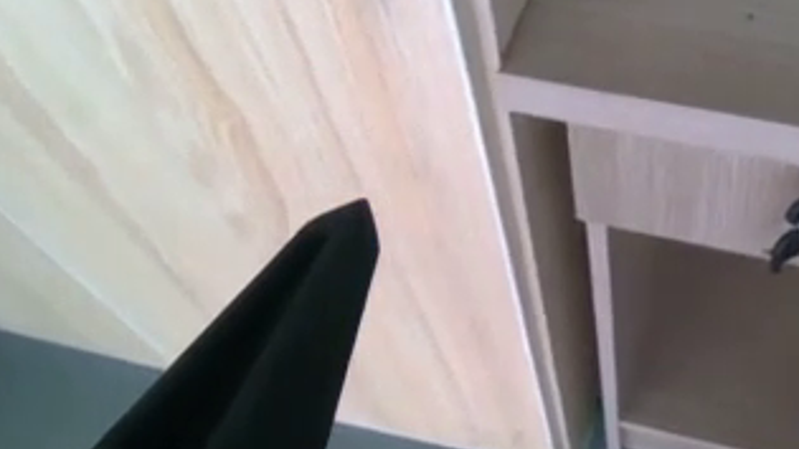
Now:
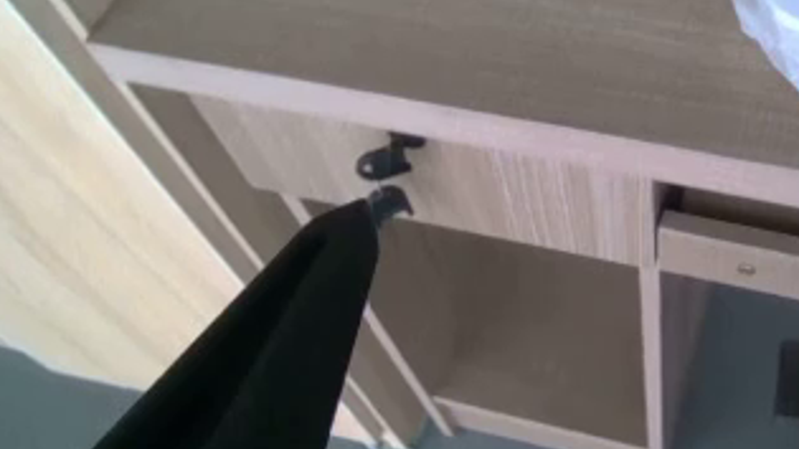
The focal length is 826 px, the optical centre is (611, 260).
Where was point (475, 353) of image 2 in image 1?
[659, 375]
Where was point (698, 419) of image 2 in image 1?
out of view
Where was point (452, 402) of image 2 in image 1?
[638, 426]
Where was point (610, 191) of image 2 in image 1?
out of view
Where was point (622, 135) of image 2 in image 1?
out of view
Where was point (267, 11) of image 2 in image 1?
[691, 41]
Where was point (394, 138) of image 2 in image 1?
out of view
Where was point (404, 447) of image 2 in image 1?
out of view
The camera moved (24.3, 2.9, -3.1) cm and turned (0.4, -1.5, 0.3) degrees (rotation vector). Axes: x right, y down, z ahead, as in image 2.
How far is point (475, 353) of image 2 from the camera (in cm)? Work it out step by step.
Same point in image 1: (659, 375)
Lens distortion: small
Without the rotation = (659, 375) rotated by (-0.4, 1.5, -0.3) degrees = (681, 381)
Parallax in x = 681 - 475 = 206 px
Pixels from centre = 681 - 611 = 70 px
Depth = (focal length * move right - pixels from centre * move ahead) / parallax = (826 * 24.3 - 70 * (-3.1)) / 206 = (20071.8 - (-217)) / 206 = 20288.8 / 206 = 98.5 cm
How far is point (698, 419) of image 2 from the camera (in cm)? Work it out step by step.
Same point in image 1: out of view, so can't triangulate
Depth by eye ≈ 105.3 cm
